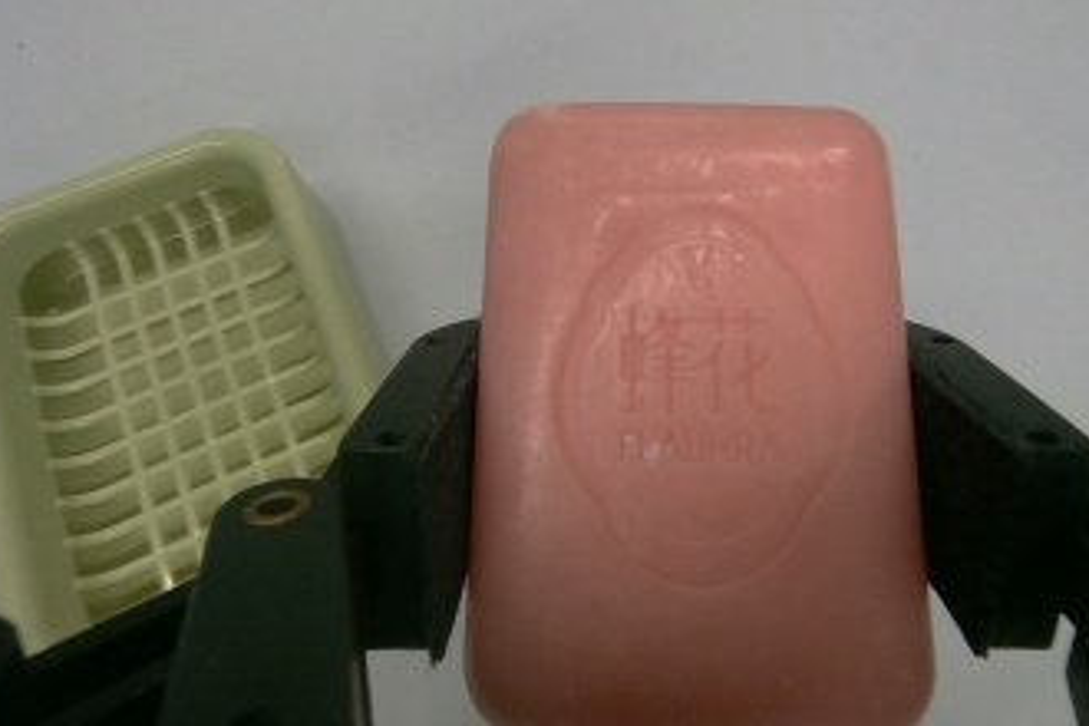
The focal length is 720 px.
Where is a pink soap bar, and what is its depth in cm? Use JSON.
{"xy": [697, 565], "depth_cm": 6.8}
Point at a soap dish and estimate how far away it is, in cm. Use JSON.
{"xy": [163, 344], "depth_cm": 18.1}
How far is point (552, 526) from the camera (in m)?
0.07
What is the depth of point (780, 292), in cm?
7.3
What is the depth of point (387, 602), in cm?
6.8
